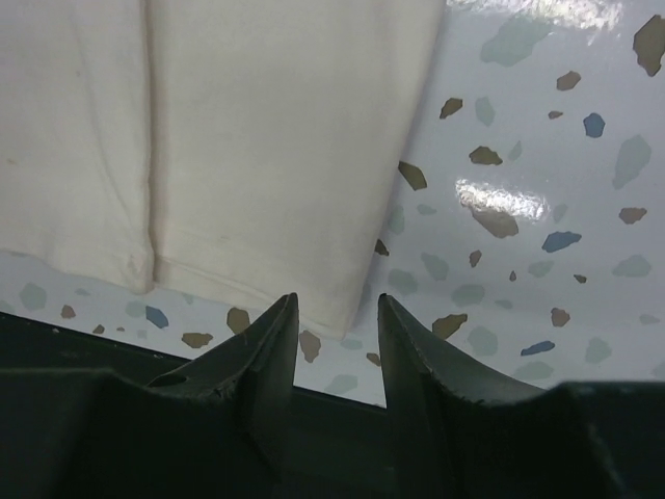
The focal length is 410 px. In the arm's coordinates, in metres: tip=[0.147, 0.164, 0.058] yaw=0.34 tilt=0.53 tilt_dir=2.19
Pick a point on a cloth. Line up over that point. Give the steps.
Cloth: at (285, 101)
Where the gripper would land: (355, 254)
Gap right in the image ≈ -0.030 m
Gap up in the image ≈ 0.070 m
Image right, in the arm's axes = (cos(yaw), sin(yaw)) = (cos(0.34), sin(0.34)) = (0.943, 0.333)
Image up, in the arm's axes = (-sin(yaw), cos(yaw)) = (-0.333, 0.943)
Move = gap right × image right + gap up × image up = -0.030 × (0.943, 0.333) + 0.070 × (-0.333, 0.943) = (-0.052, 0.056) m
Goal = tip + move = (0.147, 0.164) + (-0.052, 0.056) = (0.095, 0.220) m
Distance to move = √((-0.052)² + 0.056²) = 0.076 m
Lined up already (within 0.02 m)? 0.076 ≥ 0.02, so no
